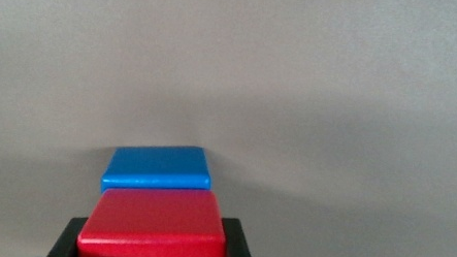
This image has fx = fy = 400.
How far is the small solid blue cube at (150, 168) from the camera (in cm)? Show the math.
Real span ≈ 4.7 cm
Opposite edges: (106, 170), (208, 167)
Apparent span = √((208 - 106)² + (170 - 167)²) = 102 px
Distance from the camera = focal length × real span / apparent span = 400 × 4.7 / 102 = 18.4 cm
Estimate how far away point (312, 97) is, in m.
0.22
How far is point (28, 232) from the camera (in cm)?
22.5
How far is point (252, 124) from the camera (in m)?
0.22
